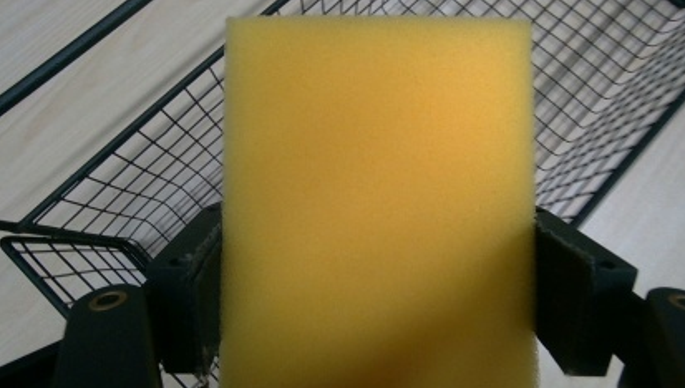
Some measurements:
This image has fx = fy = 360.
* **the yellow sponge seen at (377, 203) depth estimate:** 7.3 cm
